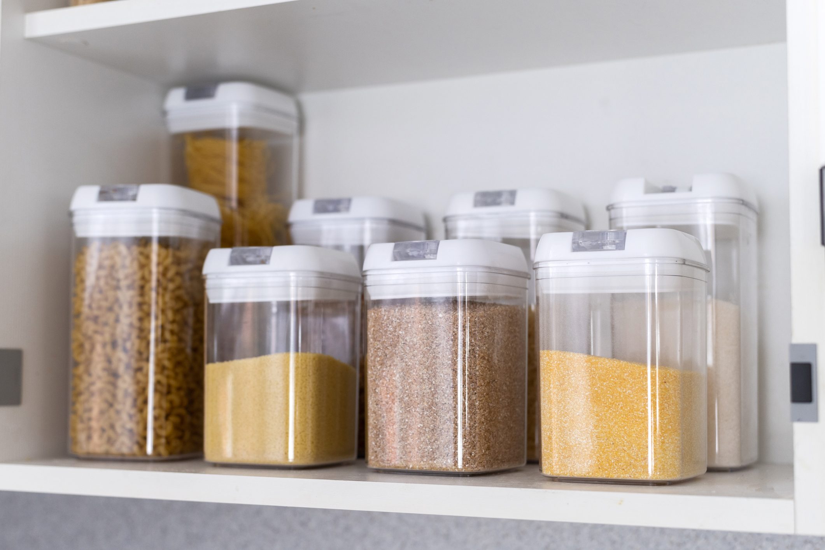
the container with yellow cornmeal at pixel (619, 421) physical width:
3.8 inches
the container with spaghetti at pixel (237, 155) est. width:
4.1 inches
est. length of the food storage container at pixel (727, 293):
7.5 inches
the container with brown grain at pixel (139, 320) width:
3.6 inches
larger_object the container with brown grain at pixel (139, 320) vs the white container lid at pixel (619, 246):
the container with brown grain
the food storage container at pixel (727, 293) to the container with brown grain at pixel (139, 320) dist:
15.6 inches
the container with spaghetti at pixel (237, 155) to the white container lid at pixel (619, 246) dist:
13.9 inches
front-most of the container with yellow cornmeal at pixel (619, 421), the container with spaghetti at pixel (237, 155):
the container with yellow cornmeal
